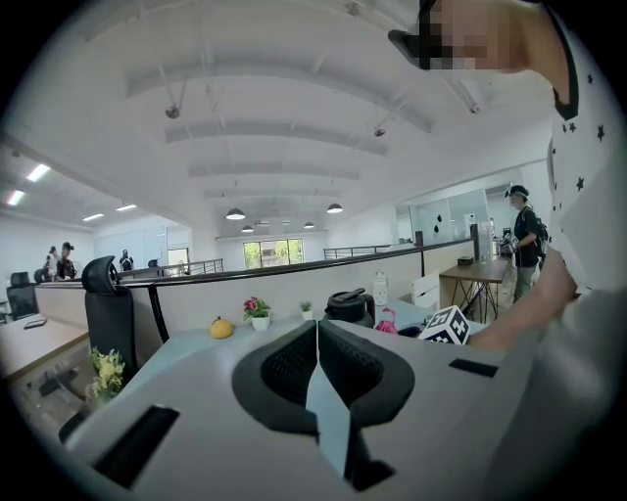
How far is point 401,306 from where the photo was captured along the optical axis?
69.3cm

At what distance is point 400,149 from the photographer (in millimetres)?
3348

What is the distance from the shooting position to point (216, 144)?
8.601 ft

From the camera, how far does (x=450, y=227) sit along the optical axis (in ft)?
12.046

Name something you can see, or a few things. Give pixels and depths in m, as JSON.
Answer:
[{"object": "yellow fruit", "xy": [222, 329], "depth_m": 0.507}, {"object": "flower pot", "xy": [260, 316], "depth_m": 0.580}, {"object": "kettle", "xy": [350, 305], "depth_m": 0.320}]

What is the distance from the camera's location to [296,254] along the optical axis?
258.85 inches

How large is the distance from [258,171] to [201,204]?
265.8 cm

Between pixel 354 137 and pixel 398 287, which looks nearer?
pixel 398 287

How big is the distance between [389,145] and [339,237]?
416.1 cm

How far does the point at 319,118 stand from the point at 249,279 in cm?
346.4

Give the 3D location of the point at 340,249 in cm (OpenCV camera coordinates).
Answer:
(123.4, 6.7, 662.7)

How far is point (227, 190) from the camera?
460.9 centimetres

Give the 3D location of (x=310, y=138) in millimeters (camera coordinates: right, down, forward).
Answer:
(-73, -2505, 2930)

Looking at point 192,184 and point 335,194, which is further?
point 335,194

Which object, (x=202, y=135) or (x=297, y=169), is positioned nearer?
(x=202, y=135)

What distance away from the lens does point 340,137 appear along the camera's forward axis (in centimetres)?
317.1

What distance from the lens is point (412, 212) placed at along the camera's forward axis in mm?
4666

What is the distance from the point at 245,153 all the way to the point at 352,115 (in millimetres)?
2701
